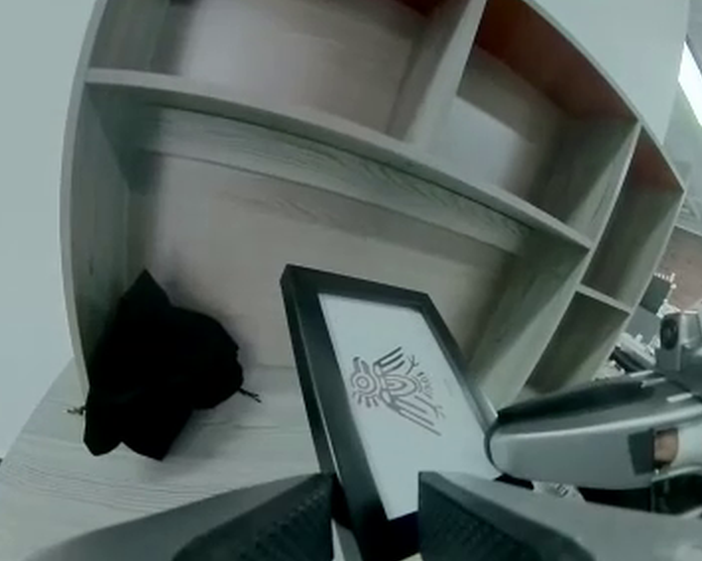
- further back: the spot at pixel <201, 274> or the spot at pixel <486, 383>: The spot at pixel <486, 383>
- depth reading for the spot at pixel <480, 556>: 2 inches
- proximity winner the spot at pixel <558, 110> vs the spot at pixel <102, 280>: The spot at pixel <102, 280>
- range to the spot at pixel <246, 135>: 13 inches
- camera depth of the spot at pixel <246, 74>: 12 inches
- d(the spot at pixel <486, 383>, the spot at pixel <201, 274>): 20 inches
